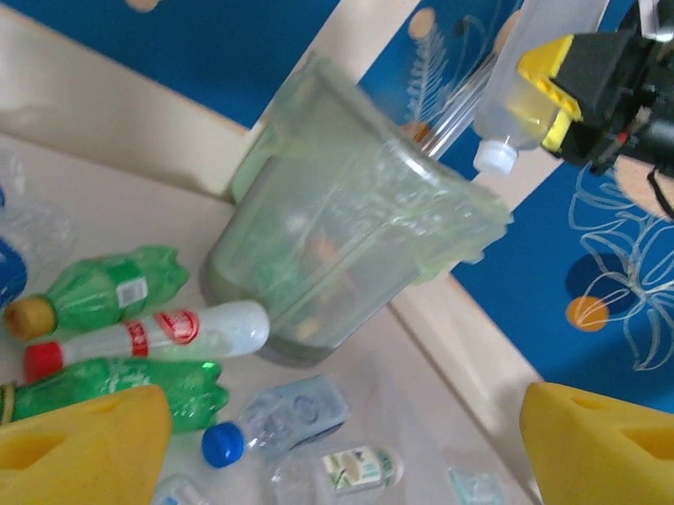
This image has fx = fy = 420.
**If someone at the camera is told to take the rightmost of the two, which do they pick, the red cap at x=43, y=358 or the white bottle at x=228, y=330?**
The white bottle

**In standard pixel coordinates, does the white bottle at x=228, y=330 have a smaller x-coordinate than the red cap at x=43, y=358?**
No

